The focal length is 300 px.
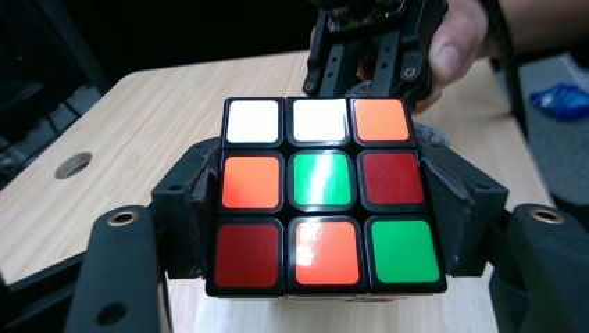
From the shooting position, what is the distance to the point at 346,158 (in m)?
0.092

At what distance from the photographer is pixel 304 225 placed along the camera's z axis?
0.268 ft

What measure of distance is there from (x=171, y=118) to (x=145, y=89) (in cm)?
13.8

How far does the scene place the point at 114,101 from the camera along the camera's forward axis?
50.9 cm

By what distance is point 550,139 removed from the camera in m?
1.196

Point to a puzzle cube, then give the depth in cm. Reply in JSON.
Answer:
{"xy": [322, 189], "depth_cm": 8.7}

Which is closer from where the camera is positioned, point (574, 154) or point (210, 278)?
point (210, 278)

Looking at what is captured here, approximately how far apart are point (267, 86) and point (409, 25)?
29.8cm

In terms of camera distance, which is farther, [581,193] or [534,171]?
[581,193]

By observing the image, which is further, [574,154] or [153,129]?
[574,154]

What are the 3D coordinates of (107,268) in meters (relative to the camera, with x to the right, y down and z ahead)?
(-0.035, 0.019, 0.056)

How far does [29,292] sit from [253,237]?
0.156 feet

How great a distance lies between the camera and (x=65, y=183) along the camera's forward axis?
374 mm

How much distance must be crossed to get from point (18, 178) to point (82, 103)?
1.880 m

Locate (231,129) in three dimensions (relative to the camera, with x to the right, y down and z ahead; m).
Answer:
(-0.021, -0.012, 0.098)

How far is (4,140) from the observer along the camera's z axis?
149.2cm

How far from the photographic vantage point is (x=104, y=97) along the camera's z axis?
0.530 metres

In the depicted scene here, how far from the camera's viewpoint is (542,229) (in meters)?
0.062
